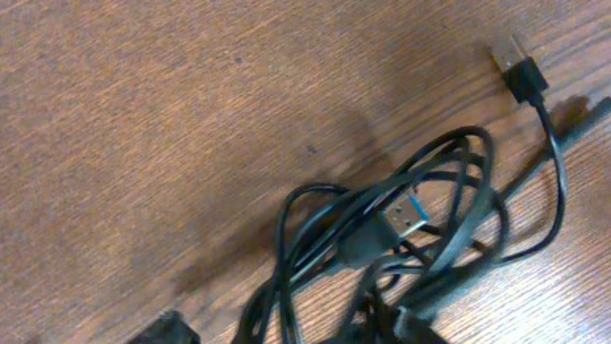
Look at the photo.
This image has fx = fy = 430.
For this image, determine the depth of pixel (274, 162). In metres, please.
0.194 m.
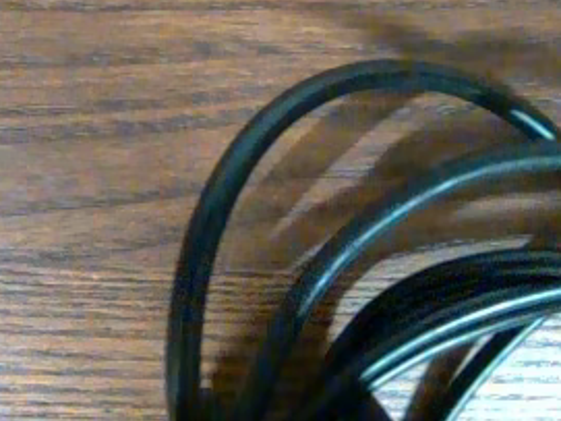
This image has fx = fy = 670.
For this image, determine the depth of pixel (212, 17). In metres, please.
0.090 m.
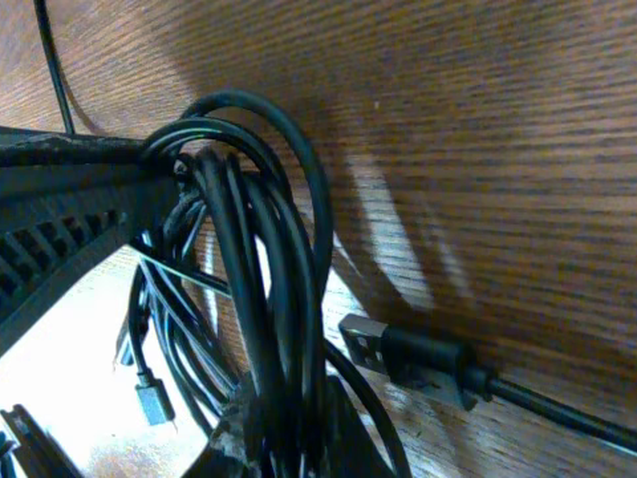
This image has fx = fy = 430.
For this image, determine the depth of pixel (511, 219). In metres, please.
0.074 m.
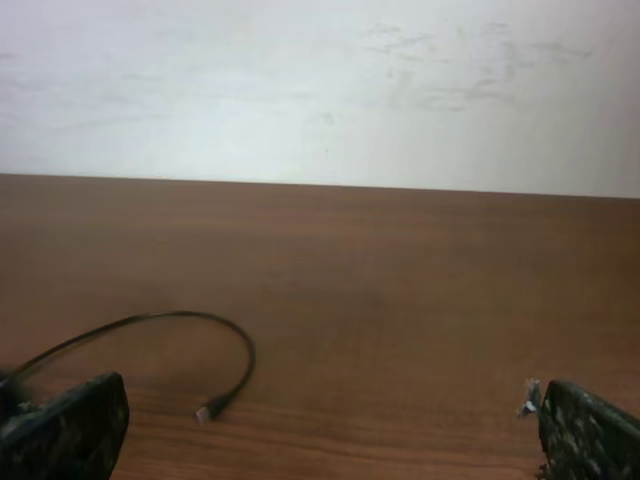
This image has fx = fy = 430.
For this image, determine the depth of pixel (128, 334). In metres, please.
0.368 m.
